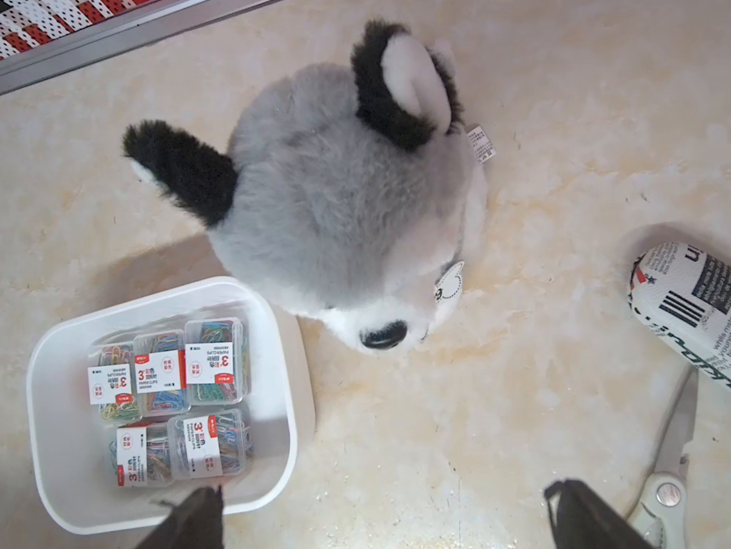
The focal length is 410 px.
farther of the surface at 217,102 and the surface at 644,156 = surface at 217,102
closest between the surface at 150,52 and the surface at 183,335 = surface at 183,335
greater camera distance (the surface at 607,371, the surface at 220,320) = surface at 220,320
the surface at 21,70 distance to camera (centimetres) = 50.6
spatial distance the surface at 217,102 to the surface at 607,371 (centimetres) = 41.8
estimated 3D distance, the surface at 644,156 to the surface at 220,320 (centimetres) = 37.1
